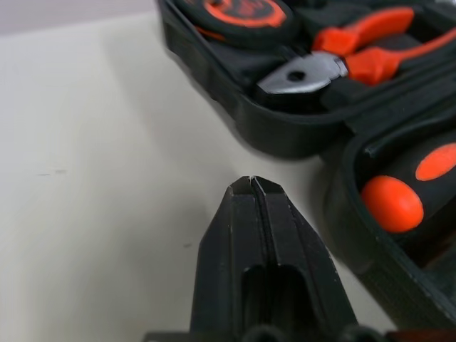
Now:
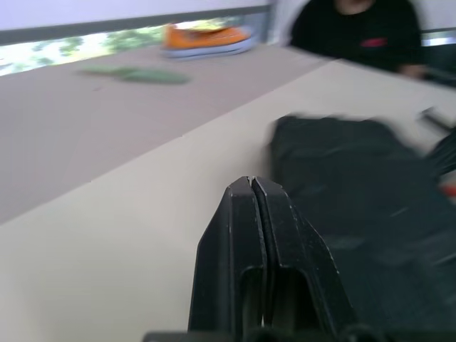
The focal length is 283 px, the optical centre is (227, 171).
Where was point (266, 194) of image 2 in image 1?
on the gripper
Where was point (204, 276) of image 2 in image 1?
on the gripper
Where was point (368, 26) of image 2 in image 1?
out of view
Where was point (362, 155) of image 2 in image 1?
out of view
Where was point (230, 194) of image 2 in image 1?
on the gripper
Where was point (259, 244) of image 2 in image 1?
on the gripper
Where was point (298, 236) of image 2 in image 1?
on the gripper
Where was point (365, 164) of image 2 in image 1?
out of view
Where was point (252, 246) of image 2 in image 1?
on the gripper
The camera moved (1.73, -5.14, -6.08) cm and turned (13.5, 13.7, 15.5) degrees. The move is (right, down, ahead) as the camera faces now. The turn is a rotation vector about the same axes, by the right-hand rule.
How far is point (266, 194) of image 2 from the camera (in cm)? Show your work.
Match in image 1: it moves with the camera, so can't triangulate
Estimated depth ~ 7.6 cm
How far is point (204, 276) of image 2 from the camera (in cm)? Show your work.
Match in image 1: it moves with the camera, so can't triangulate
Estimated depth ~ 6.0 cm
